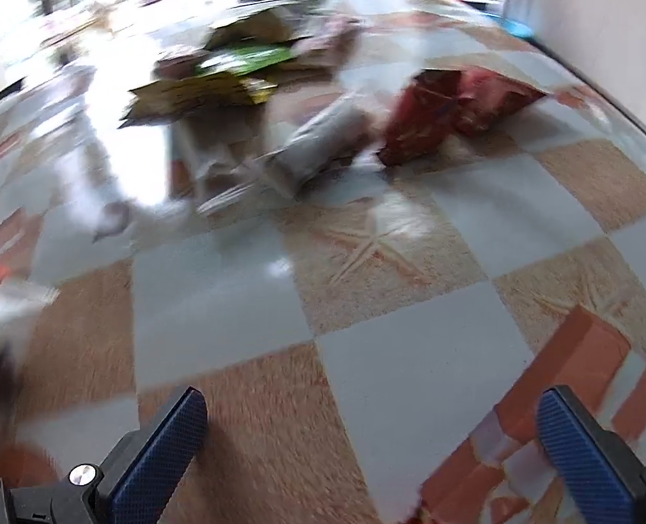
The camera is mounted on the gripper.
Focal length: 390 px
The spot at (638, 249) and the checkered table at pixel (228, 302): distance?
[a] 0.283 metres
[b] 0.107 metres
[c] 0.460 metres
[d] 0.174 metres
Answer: [d]
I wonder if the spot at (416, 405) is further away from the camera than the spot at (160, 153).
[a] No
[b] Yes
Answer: [a]
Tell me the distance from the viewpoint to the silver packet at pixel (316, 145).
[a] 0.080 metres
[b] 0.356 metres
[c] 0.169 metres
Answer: [c]
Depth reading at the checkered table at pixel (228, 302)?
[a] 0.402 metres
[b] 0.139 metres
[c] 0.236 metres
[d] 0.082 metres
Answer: [b]
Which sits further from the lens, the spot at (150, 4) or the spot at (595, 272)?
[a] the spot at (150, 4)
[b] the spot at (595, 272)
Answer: [a]
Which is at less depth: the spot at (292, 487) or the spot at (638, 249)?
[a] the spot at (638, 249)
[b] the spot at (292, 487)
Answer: [b]
